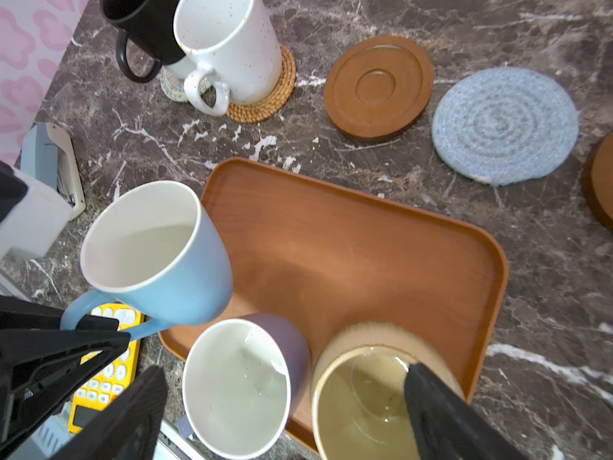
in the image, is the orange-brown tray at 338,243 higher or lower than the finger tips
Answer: The orange-brown tray at 338,243 is higher in the image.
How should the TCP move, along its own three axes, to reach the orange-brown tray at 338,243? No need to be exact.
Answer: The hand-frame displacement from the fingertips to the orange-brown tray at 338,243 is 55 millimetres right, 49 millimetres down and 176 millimetres forward.
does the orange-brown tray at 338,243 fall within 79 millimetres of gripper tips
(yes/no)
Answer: no
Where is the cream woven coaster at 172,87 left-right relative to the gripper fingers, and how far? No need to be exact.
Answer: 162 millimetres left or so.
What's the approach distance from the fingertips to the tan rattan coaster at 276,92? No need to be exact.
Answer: Around 300 millimetres forward.
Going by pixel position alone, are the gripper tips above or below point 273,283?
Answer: The gripper tips appear below point 273,283 in the photo.
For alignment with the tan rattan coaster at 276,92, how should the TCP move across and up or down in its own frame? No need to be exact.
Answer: It's 10 millimetres left and 76 millimetres up in the gripper's frame.
